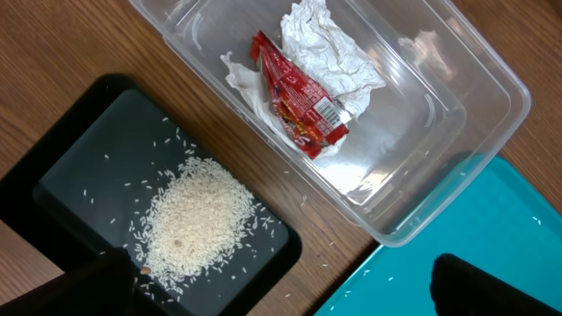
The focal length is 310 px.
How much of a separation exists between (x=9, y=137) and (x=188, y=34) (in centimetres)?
22.2

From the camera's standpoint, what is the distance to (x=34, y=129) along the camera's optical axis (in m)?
0.336

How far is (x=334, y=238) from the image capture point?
367 mm

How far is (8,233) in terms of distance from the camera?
341 millimetres

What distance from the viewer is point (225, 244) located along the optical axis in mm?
356

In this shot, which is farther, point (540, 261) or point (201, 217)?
point (540, 261)

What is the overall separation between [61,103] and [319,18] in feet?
0.951

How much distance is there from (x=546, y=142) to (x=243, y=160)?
1.220 feet

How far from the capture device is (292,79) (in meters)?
0.313

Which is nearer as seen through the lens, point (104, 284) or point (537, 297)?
point (104, 284)

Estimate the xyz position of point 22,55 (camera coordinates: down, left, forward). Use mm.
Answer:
(-109, 275, 331)

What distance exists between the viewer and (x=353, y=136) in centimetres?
36.0

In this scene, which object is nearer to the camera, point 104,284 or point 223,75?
point 104,284

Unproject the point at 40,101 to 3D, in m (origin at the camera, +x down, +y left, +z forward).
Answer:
(-0.061, 0.258, 0.335)

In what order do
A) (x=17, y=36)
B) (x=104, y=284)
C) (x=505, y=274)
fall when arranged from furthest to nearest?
1. (x=505, y=274)
2. (x=17, y=36)
3. (x=104, y=284)

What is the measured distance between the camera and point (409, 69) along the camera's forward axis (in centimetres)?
35.7

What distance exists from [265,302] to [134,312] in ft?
0.481

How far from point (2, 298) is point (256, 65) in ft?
1.238

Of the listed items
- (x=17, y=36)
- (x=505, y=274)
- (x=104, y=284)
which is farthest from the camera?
(x=505, y=274)

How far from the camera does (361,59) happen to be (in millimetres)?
319

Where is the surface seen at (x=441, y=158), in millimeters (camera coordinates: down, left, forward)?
(1, -188, 365)

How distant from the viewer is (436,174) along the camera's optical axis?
1.194 ft

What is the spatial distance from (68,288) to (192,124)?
29.1 cm
